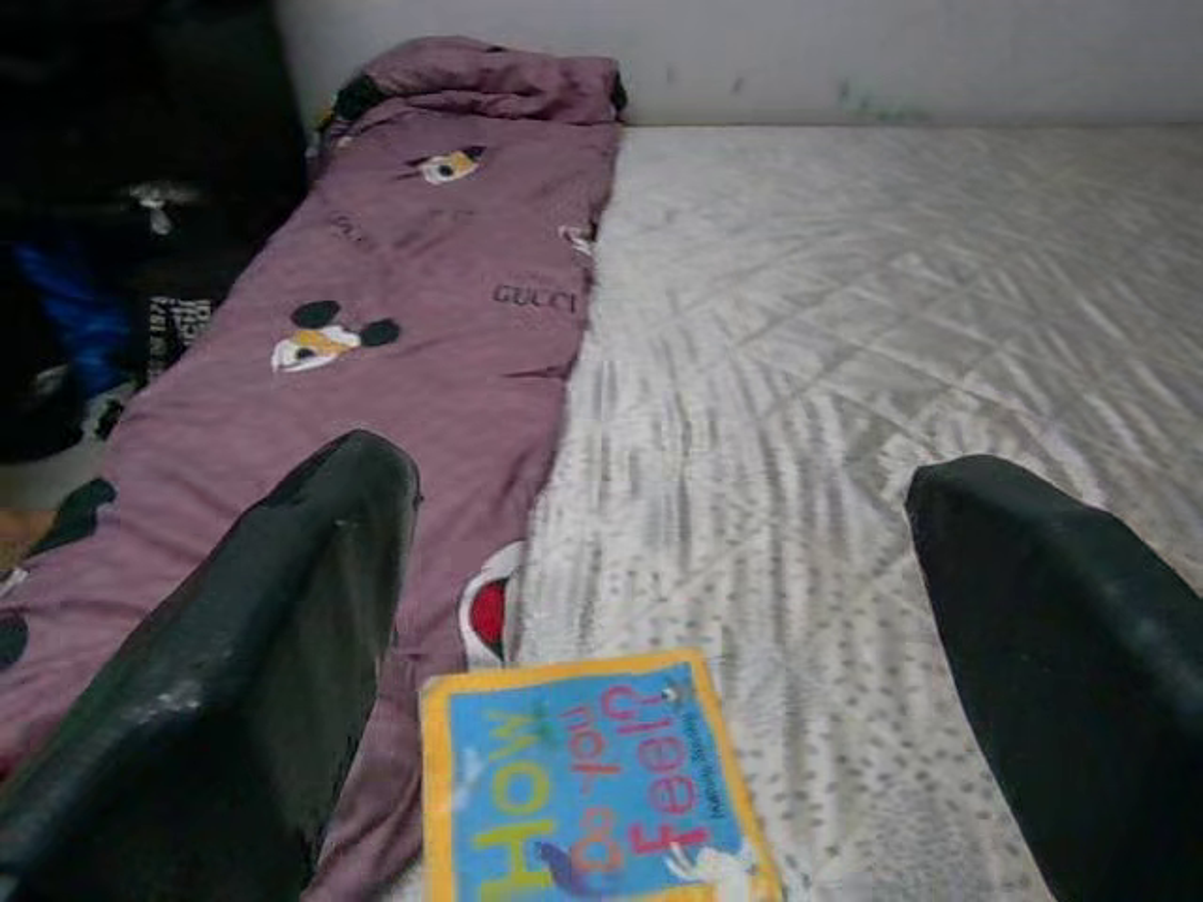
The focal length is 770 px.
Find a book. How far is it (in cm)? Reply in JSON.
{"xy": [596, 780], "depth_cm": 45.8}
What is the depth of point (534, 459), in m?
0.672
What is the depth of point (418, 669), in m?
0.501
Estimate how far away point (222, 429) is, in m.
0.710
